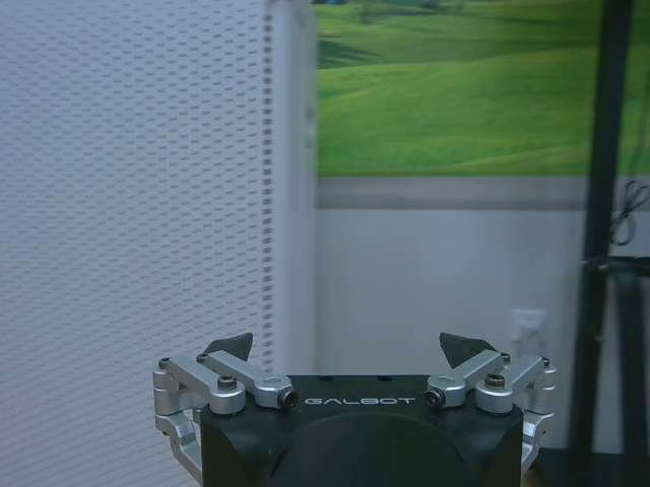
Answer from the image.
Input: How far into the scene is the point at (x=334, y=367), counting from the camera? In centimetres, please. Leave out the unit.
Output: 112.4
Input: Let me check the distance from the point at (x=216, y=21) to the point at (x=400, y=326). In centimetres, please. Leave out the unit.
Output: 82.8
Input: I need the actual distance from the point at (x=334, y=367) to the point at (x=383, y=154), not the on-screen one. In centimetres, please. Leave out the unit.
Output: 59.8
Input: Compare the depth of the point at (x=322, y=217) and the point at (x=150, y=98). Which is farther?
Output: point at (x=322, y=217)
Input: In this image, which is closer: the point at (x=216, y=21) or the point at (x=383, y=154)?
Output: point at (x=216, y=21)
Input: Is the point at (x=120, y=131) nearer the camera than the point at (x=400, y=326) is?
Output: yes
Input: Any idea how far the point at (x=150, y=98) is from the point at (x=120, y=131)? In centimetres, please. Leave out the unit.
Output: 6.7
